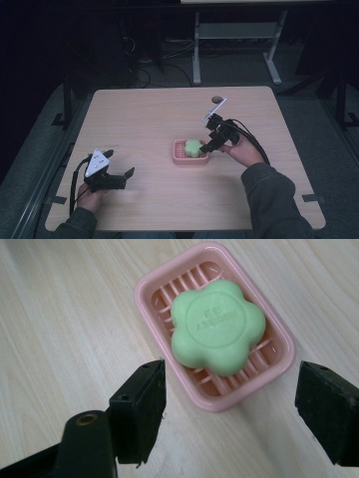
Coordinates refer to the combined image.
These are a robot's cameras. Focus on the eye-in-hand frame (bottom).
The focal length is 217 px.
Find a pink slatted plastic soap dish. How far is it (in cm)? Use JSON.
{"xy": [277, 372], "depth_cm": 14.5}
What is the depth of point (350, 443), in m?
0.069
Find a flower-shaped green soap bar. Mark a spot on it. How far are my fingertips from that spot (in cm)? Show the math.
Where the fingertips would meet: pixel (226, 374), depth ~ 11.2 cm
Flower-shaped green soap bar: pixel (216, 328), depth ~ 13.3 cm
Ahead = object depth - fingertip depth = 13.3 - 11.2 = 2.1 cm
Right of the fingertips ~ -0.5 cm
Down from the fingertips ~ -2.7 cm
Distance = sqrt(ahead**2 + right**2 + down**2) = sqrt(2.1**2 + (-0.5)**2 + (-2.7)**2) = 3.5 cm
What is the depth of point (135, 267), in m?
0.209
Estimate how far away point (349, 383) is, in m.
0.075
